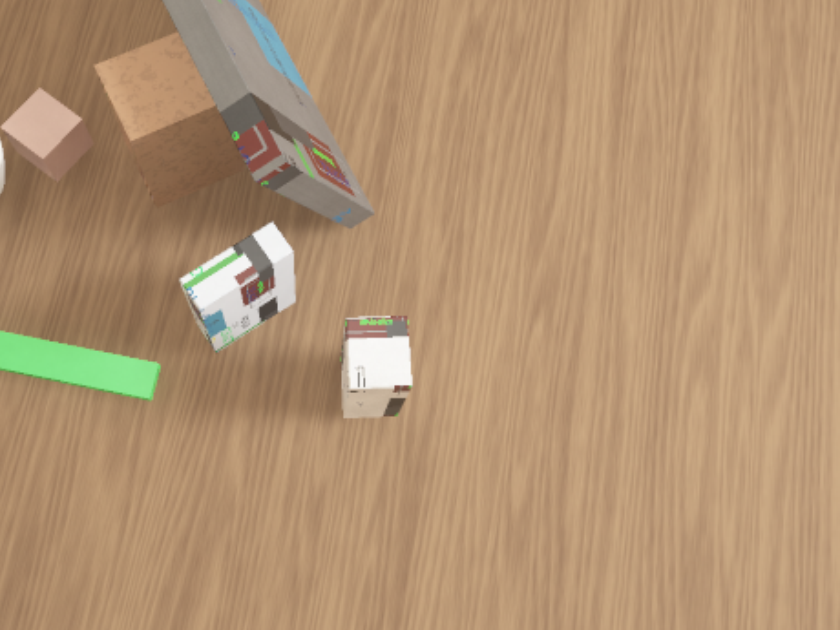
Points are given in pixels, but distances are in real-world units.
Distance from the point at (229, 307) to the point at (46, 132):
0.157 m
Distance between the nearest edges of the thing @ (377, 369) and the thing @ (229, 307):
0.040 m
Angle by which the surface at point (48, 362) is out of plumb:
90°
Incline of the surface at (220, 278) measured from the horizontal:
0°
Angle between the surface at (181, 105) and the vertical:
90°
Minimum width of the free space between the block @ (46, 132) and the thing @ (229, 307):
0.121 m
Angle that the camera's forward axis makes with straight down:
17°
